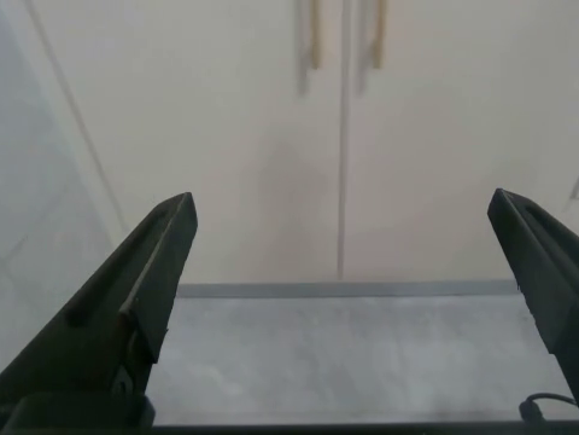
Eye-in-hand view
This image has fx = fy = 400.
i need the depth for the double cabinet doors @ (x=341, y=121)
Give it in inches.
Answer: Close to 23.6 in.
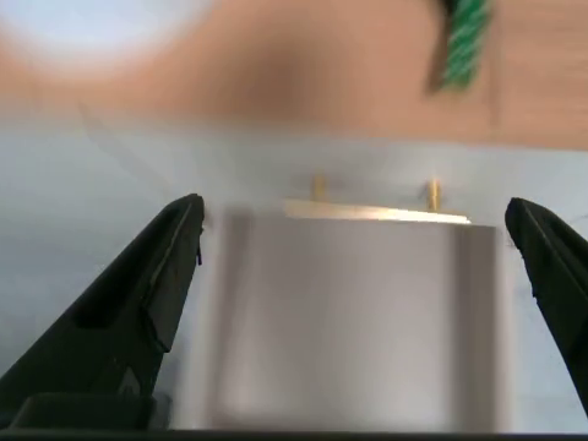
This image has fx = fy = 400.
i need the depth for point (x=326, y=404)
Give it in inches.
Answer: Close to 21.8 in.
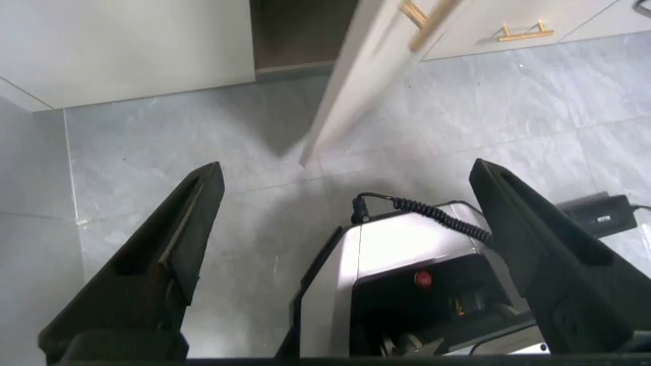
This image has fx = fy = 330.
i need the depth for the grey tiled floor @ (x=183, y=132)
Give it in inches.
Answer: Close to 30.9 in.
